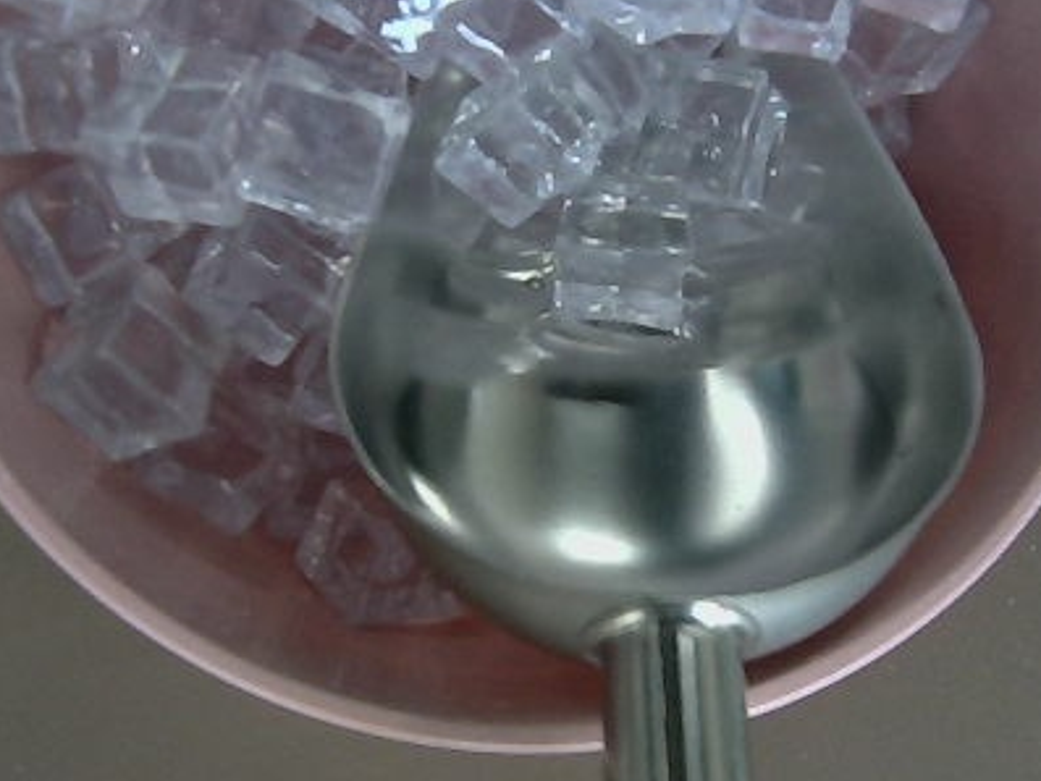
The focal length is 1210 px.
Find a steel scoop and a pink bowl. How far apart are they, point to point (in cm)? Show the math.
Steel scoop: at (662, 504), depth ~ 13.3 cm
Pink bowl: at (1023, 166), depth ~ 22.1 cm
Difference in the image plane ~ 9.1 cm
Depth difference = 22.1 - 13.3 = 8.8 cm
Straight-line distance = sqrt(difference in the image plane**2 + depth difference**2) = sqrt(9.1**2 + 8.8**2) = 12.7 cm
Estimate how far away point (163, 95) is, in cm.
20.7
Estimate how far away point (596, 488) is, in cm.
13.5
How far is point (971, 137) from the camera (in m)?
0.231
